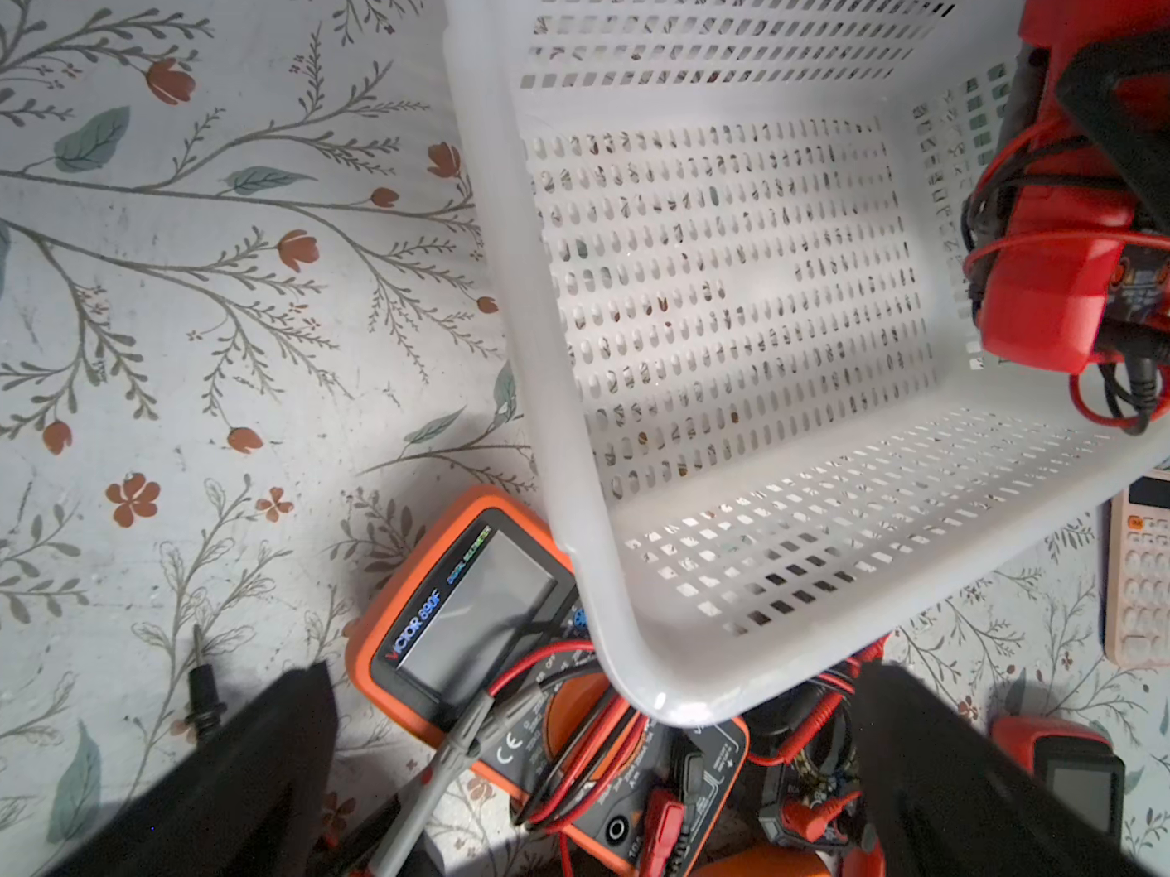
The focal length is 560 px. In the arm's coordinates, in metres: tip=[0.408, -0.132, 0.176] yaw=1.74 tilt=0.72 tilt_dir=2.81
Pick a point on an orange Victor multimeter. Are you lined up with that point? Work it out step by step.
Orange Victor multimeter: at (479, 599)
Where the gripper would land, going straight down: (459, 575)
Error right in the picture ~ 0.008 m
Error up in the picture ~ -0.008 m
Picture right, in the arm's axes = (cos(yaw), sin(yaw)) = (cos(1.74), sin(1.74)) = (-0.168, 0.986)
Picture up, in the arm's axes = (-sin(yaw), cos(yaw)) = (-0.986, -0.168)
Move = error right * picture right + error up * picture up = 0.008 * (-0.168, 0.986) + (-0.008) * (-0.986, -0.168) = (0.007, 0.009) m
Target = tip + move = (0.408, -0.132) + (0.007, 0.009) = (0.415, -0.123) m
Length of the move = sqrt(0.007**2 + 0.009**2) = 0.011 m
Lined up (within 0.02 m)? 0.011 < 0.02, so yes
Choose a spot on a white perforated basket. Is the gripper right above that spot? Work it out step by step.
White perforated basket: at (732, 60)
Where the gripper would land, going straight down: (459, 575)
Error right in the picture ~ 0.127 m
Error up in the picture ~ 0.225 m
Picture right, in the arm's axes = (cos(yaw), sin(yaw)) = (cos(1.74), sin(1.74)) = (-0.168, 0.986)
Picture up, in the arm's axes = (-sin(yaw), cos(yaw)) = (-0.986, -0.168)
Move = error right * picture right + error up * picture up = 0.127 * (-0.168, 0.986) + 0.225 * (-0.986, -0.168) = (-0.243, 0.087) m
Target = tip + move = (0.408, -0.132) + (-0.243, 0.087) = (0.165, -0.045) m
Length of the move = sqrt((-0.243)**2 + 0.087**2) = 0.258 m
Lined up (within 0.02 m)? 0.258 >= 0.02, so no
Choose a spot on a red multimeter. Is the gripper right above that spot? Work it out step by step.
Red multimeter: at (1053, 747)
Where the gripper would land, going straight down: (459, 575)
Error right in the picture ~ 0.365 m
Error up in the picture ~ -0.121 m
Picture right, in the arm's axes = (cos(yaw), sin(yaw)) = (cos(1.74), sin(1.74)) = (-0.168, 0.986)
Picture up, in the arm's axes = (-sin(yaw), cos(yaw)) = (-0.986, -0.168)
Move = error right * picture right + error up * picture up = 0.365 * (-0.168, 0.986) + (-0.121) * (-0.986, -0.168) = (0.058, 0.380) m
Target = tip + move = (0.408, -0.132) + (0.058, 0.380) = (0.466, 0.248) m
Length of the move = sqrt(0.058**2 + 0.380**2) = 0.384 m
Lined up (within 0.02 m)? 0.384 >= 0.02, so no
